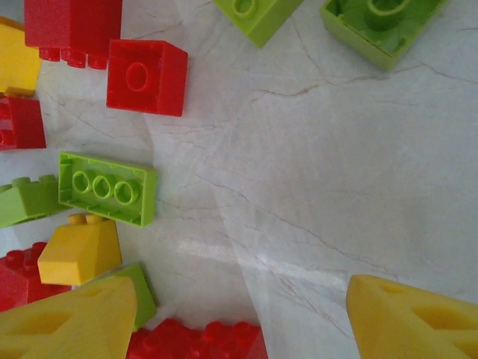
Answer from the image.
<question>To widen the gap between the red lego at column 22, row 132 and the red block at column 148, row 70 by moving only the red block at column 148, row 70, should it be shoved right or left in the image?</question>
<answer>Right</answer>
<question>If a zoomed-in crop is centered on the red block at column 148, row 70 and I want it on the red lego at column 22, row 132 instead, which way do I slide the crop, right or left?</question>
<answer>Left</answer>
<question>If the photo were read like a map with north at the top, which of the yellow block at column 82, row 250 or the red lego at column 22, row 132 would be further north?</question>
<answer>The red lego</answer>
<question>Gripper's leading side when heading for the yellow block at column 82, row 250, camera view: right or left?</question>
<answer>Left</answer>
